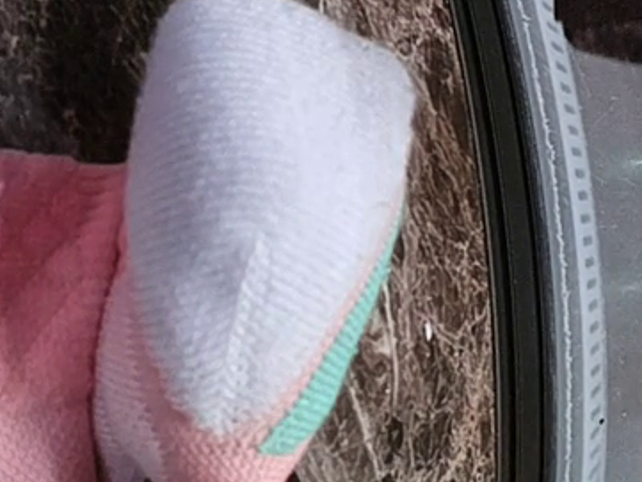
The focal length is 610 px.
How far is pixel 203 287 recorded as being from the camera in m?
0.07

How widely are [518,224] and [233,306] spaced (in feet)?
0.61

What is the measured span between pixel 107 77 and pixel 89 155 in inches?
0.64

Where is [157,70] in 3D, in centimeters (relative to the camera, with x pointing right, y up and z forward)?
(-2.1, 2.2, 7.3)

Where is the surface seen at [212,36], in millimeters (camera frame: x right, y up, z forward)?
(-13, 25, 72)

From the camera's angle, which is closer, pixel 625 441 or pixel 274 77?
pixel 274 77

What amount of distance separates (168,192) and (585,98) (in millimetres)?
309

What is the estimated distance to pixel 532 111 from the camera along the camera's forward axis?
0.26 metres

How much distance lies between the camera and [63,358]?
0.288ft

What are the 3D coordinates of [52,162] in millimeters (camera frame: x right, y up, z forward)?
(-43, 12, 92)

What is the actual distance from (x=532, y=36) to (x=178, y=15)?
0.772 feet

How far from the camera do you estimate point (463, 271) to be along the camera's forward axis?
20.1 centimetres

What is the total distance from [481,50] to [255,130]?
0.18 meters

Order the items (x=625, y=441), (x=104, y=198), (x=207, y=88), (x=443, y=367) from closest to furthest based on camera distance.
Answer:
(x=207, y=88)
(x=104, y=198)
(x=443, y=367)
(x=625, y=441)

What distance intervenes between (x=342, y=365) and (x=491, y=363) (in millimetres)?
141

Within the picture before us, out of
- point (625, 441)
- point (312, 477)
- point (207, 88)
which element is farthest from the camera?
point (625, 441)

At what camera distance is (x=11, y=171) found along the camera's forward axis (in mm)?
86

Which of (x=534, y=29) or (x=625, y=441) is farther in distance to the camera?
(x=625, y=441)

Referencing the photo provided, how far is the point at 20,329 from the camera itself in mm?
84

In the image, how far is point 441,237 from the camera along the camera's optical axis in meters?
0.19

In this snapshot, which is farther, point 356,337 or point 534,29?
point 534,29

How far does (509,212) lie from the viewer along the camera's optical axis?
0.23 metres

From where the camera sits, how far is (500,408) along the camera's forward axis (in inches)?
8.49
